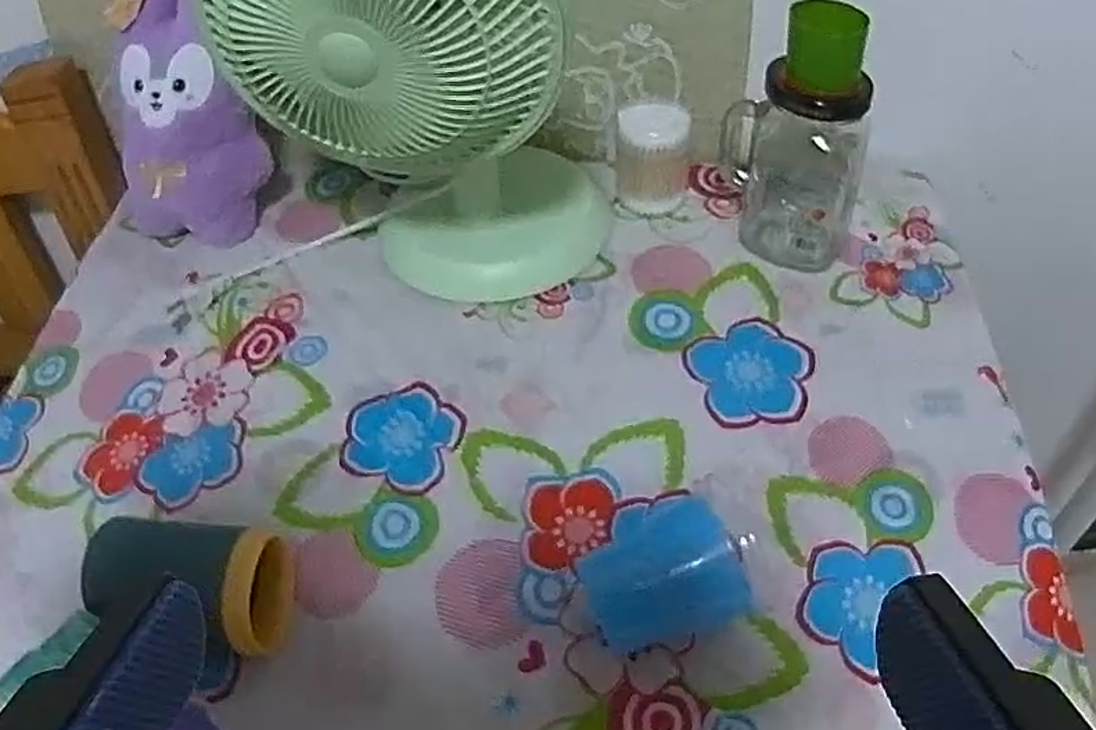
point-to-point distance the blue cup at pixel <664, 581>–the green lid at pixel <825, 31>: 0.340 meters
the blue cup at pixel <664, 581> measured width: 0.073 meters
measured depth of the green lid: 0.482 meters
